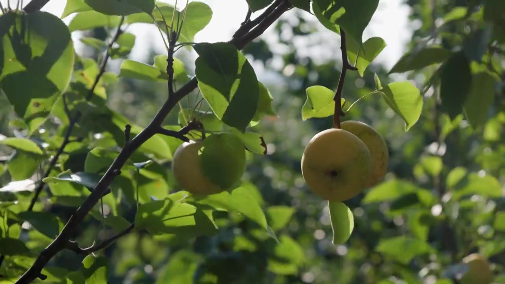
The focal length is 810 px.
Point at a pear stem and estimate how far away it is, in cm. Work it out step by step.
Location: (341, 81)
Opposite edges: (336, 127), (341, 27)
Apparent size = sqrt((341 - 336)^2 + (127 - 27)^2) = 100 px
True size: about 9.8 cm
Distance from the camera = focal length * true size / apparent size = 810 * 9.8 / 100 = 79.4 cm
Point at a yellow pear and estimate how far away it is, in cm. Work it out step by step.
Location: (336, 165)
Opposite edges: (322, 131), (350, 198)
Apparent size = sqrt((350 - 322)^2 + (198 - 131)^2) = 73 px
True size: about 6.8 cm
Distance from the camera = focal length * true size / apparent size = 810 * 6.8 / 73 = 75.5 cm
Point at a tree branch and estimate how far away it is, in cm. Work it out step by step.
Location: (73, 118)
Opposite edges: (30, 210), (122, 16)
Apparent size = sqrt((122 - 30)^2 + (210 - 16)^2) = 215 px
True size: about 27.1 cm
Distance from the camera = focal length * true size / apparent size = 810 * 27.1 / 215 = 102.1 cm
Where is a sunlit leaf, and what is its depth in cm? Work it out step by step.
Location: (227, 83)
Opposite edges: (209, 43), (246, 126)
Apparent size = sqrt((246 - 209)^2 + (126 - 43)^2) = 91 px
True size: about 8.1 cm
Distance from the camera = focal length * true size / apparent size = 810 * 8.1 / 91 = 72.1 cm
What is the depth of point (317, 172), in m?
0.765
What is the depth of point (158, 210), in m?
0.813
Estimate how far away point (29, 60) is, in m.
0.696
